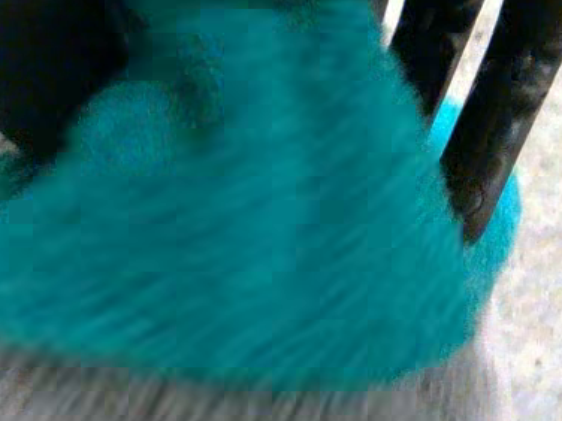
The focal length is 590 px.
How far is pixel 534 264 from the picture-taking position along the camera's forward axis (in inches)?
20.39

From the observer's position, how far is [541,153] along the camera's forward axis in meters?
0.50

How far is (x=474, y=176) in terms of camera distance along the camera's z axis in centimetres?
12.0

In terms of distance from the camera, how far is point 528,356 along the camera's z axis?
0.53m

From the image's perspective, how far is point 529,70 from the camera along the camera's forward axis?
0.12 m

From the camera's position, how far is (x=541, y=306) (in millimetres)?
523

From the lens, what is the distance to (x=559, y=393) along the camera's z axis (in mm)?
534

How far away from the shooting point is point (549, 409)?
1.767ft
